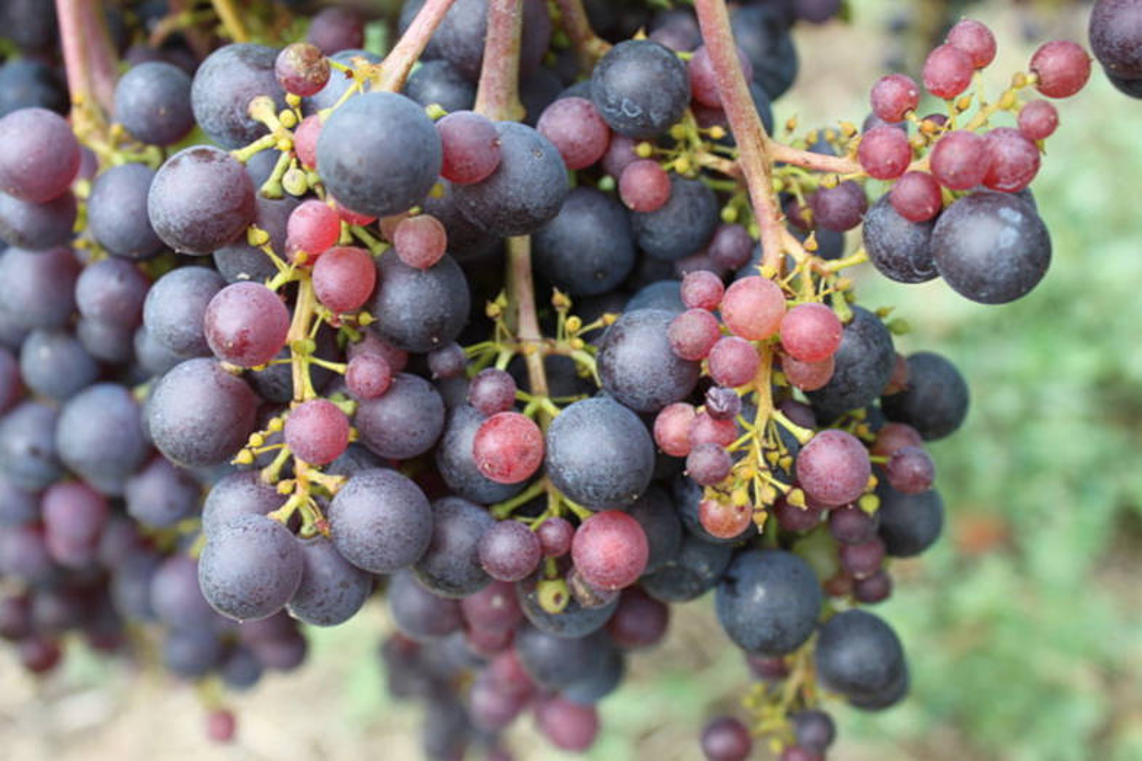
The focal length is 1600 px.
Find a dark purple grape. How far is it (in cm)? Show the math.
Pixel: (991, 248)
Edge pixels: (933, 229), (1049, 264)
Span in the image = sqrt((1049 - 933)^2 + (264 - 229)^2) = 121 px
Actual span ≈ 1.5 cm
Distance from the camera = focal length * actual span / span in the image = 1600 * 1.5 / 121 = 19.8 cm
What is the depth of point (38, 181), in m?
0.243
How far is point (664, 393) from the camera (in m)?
0.218
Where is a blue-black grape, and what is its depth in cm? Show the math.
Pixel: (378, 153)
Edge pixels: (317, 150), (442, 156)
Span in the image = sqrt((442 - 317)^2 + (156 - 150)^2) = 125 px
Actual span ≈ 1.5 cm
Distance from the camera = focal length * actual span / span in the image = 1600 * 1.5 / 125 = 19.2 cm
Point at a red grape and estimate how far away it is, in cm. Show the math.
Pixel: (508, 447)
Edge pixels: (482, 473), (534, 421)
Span in the image = sqrt((534 - 482)^2 + (473 - 421)^2) = 74 px
Actual span ≈ 1.0 cm
Distance from the camera = focal length * actual span / span in the image = 1600 * 1.0 / 74 = 21.6 cm
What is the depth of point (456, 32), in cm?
23.5
